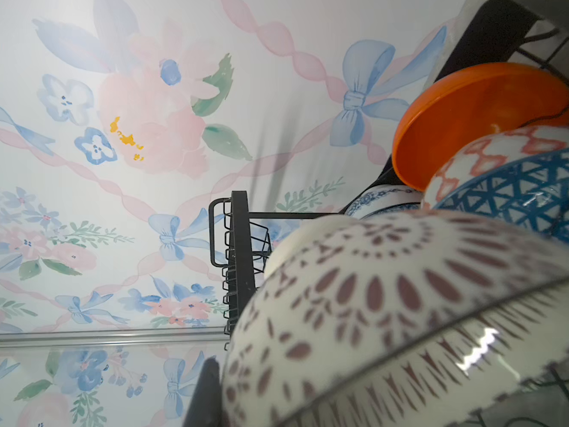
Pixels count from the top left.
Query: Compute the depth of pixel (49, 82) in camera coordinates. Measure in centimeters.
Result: 32.3 cm
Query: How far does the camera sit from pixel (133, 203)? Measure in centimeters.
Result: 48.5 cm
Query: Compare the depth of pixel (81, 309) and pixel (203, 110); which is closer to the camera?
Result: pixel (203, 110)
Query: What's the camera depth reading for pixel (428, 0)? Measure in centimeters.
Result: 35.9 cm
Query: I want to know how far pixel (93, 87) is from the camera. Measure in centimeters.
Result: 33.9 cm
